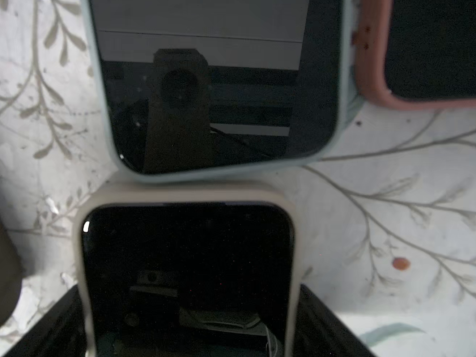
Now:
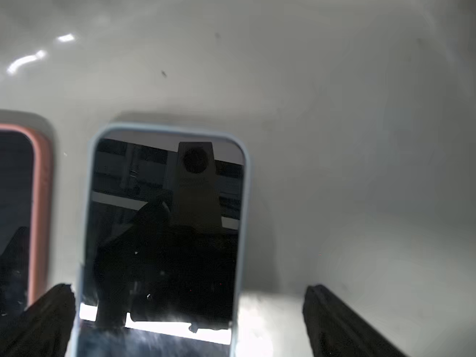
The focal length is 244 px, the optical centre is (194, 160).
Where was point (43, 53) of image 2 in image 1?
out of view
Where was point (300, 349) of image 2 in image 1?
out of view
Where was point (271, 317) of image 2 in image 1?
out of view
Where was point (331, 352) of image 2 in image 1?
on the gripper
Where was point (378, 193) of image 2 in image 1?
out of view
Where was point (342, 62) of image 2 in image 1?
out of view
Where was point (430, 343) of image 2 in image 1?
out of view
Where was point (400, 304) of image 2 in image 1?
out of view
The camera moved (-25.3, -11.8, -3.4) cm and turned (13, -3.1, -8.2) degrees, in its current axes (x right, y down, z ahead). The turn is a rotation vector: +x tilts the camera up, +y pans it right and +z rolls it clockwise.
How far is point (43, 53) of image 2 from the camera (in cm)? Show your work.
Match in image 1: out of view, so can't triangulate
Estimated depth ≈ 11.3 cm
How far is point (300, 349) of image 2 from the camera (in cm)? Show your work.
Match in image 1: out of view, so can't triangulate
Estimated depth ≈ 12.0 cm
